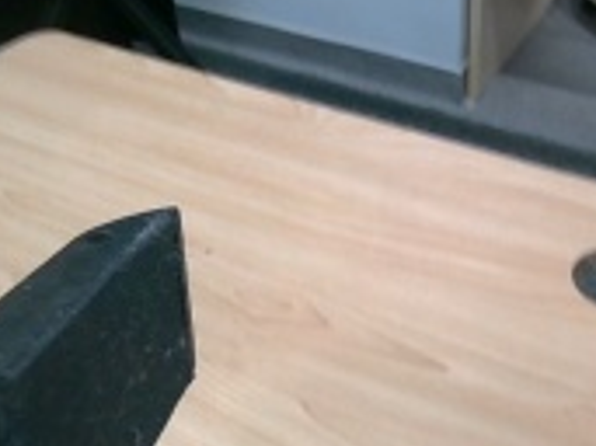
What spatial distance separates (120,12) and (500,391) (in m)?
1.407

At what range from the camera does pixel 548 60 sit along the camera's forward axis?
1.735 metres

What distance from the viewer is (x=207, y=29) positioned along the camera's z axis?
193.6cm

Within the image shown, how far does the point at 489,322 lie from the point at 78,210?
27.6 centimetres

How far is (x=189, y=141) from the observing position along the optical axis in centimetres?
57.4

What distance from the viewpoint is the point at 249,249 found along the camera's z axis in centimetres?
47.8

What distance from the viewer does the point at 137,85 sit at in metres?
0.641

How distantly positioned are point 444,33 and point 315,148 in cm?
111.1

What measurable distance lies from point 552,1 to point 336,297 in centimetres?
174.2

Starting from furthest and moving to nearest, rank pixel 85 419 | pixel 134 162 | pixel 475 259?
pixel 134 162, pixel 475 259, pixel 85 419

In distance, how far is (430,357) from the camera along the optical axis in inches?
15.67

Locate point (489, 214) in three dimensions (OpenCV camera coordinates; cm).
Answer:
(12.4, -0.6, 47.7)

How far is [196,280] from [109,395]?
38.2cm

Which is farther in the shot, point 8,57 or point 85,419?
point 8,57

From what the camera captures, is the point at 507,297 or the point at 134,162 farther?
the point at 134,162

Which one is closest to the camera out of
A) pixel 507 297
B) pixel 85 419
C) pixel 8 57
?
pixel 85 419

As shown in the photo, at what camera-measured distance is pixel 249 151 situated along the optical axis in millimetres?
557

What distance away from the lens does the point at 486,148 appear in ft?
5.017

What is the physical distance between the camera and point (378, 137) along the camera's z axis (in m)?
0.555

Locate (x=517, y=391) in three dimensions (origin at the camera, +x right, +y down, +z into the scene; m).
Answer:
(0.111, 0.086, 0.374)

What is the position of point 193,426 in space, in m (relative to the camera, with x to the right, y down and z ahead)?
(-0.048, 0.099, 0.387)

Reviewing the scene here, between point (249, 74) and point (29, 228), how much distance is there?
1.369 meters

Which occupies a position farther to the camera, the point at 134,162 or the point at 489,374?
the point at 134,162
